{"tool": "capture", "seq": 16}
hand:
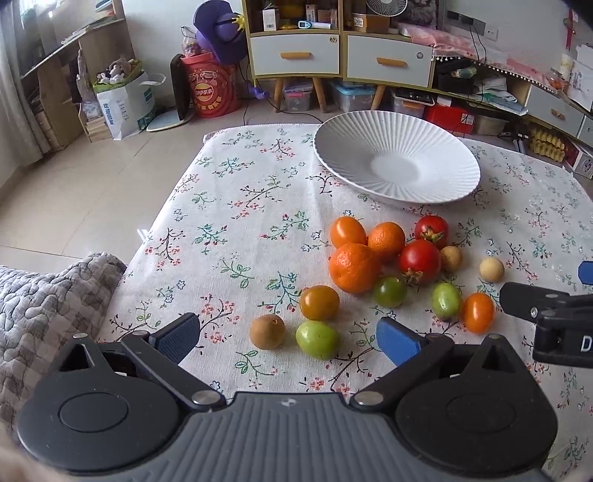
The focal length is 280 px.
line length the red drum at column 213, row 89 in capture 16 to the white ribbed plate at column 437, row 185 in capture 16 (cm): 119.0
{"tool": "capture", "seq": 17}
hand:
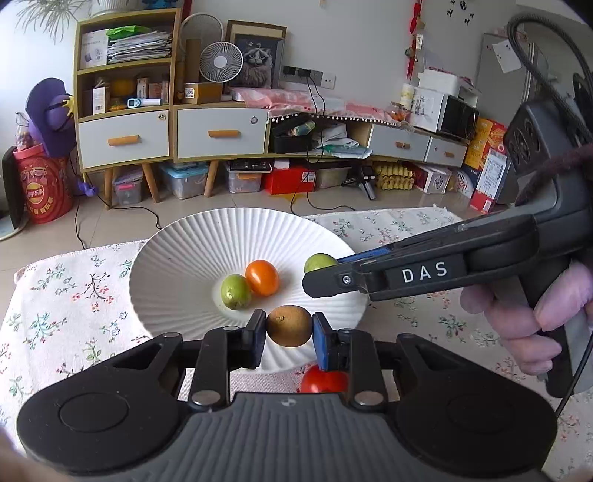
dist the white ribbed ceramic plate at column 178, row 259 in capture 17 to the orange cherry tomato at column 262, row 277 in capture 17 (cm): 8.5
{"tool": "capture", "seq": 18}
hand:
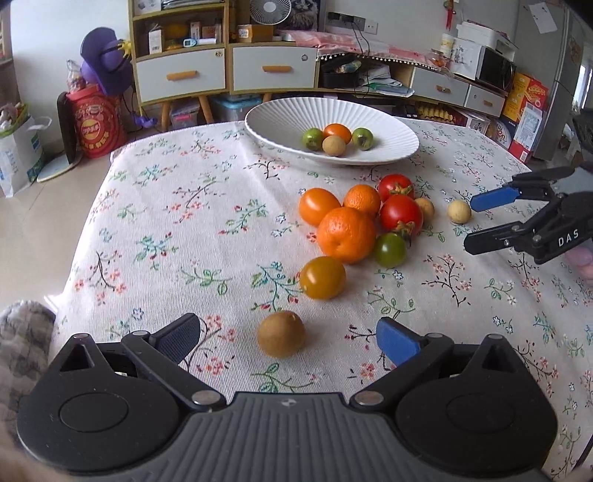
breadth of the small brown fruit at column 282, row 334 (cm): 2.8
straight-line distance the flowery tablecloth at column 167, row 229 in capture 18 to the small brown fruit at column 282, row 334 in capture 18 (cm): 14.4
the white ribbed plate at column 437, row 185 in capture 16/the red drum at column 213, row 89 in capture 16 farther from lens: red drum
